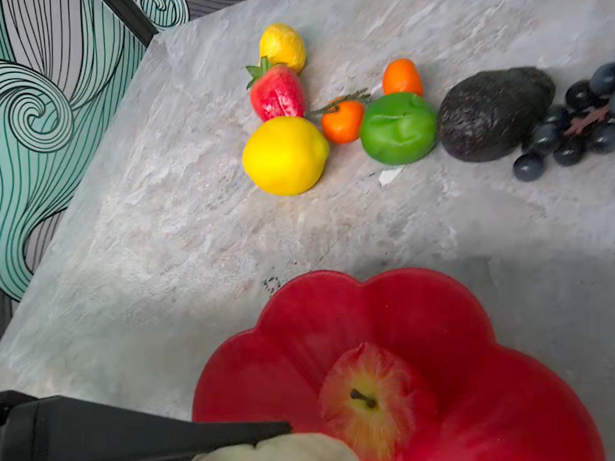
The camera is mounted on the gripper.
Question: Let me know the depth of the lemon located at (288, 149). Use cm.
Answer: 36.2 centimeters

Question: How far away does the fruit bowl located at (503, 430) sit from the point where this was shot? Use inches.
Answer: 8.7 inches

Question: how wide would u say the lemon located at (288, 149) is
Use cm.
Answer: 7.3 centimeters

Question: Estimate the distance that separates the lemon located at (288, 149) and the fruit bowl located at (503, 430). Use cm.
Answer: 25.8 centimeters

